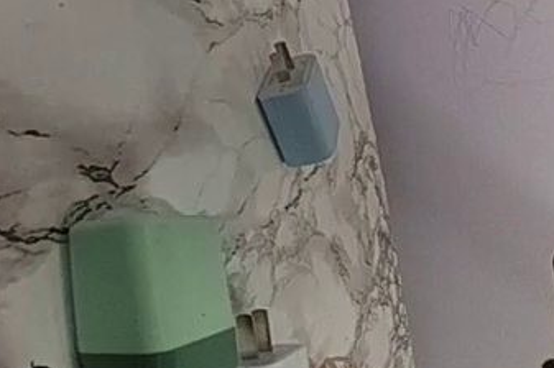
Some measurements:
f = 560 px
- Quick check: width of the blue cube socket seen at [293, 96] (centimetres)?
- ~3.7 centimetres
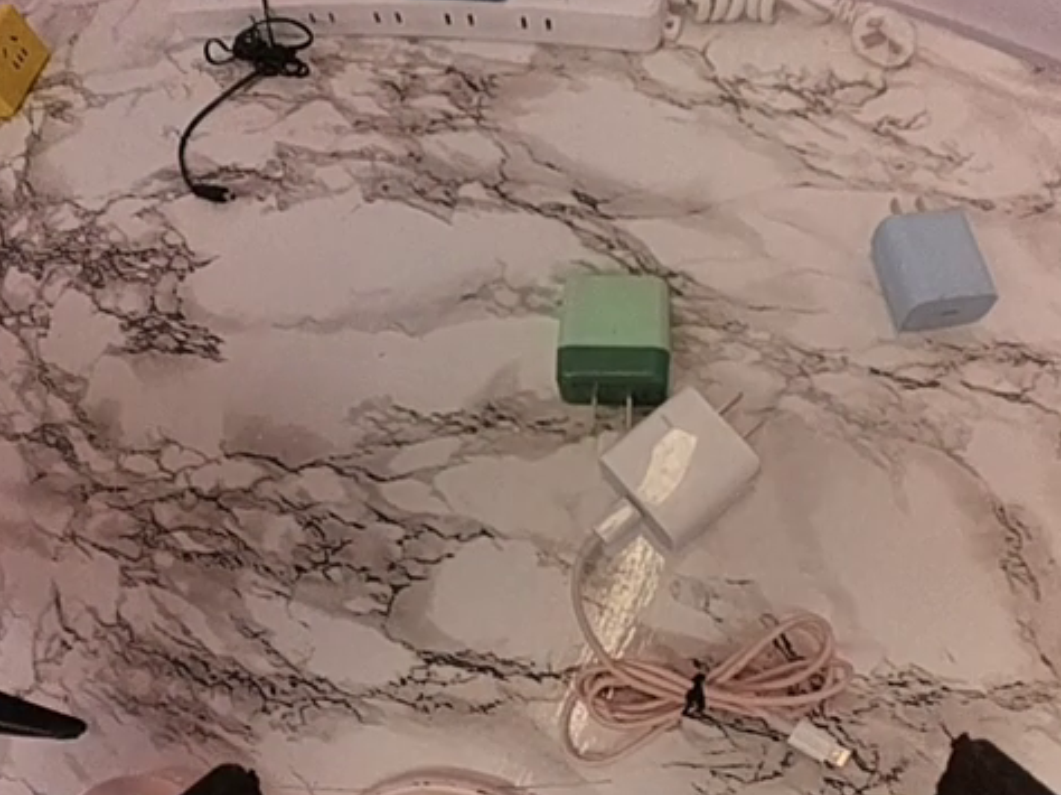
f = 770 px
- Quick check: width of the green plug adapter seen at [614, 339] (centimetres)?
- ~4.0 centimetres
